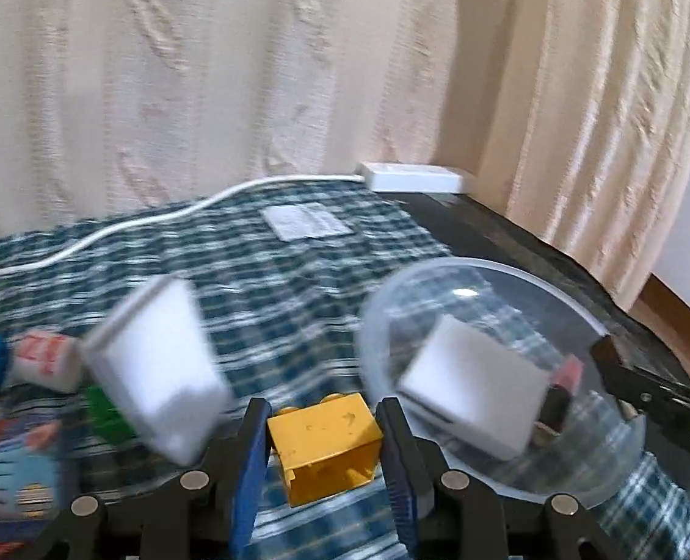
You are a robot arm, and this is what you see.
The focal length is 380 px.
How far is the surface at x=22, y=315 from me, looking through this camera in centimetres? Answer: The depth is 23.4 centimeters.
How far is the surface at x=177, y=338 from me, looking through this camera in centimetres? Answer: The depth is 15.9 centimeters.
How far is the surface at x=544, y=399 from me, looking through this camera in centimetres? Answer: The depth is 21.6 centimeters.
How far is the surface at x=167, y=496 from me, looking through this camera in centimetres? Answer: The depth is 6.2 centimeters.
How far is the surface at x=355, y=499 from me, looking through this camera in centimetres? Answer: The depth is 17.1 centimeters.
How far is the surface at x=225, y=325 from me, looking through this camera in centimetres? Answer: The depth is 26.5 centimeters.
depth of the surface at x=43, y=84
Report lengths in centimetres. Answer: I'd estimate 23.0 centimeters.
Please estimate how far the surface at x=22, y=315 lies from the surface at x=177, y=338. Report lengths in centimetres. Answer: Close to 21.4 centimeters.
